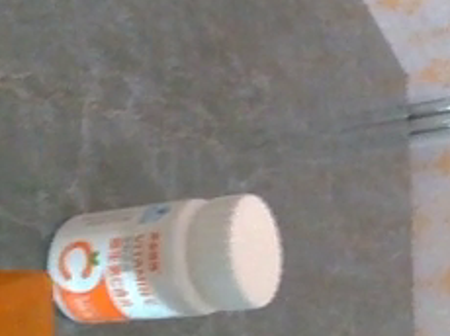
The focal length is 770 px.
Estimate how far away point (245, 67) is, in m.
0.490
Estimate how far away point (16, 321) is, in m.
0.122
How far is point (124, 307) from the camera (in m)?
0.285
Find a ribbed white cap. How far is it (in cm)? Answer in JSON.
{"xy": [233, 231], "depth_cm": 26.6}
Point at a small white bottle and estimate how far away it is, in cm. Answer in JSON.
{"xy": [180, 256], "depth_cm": 26.9}
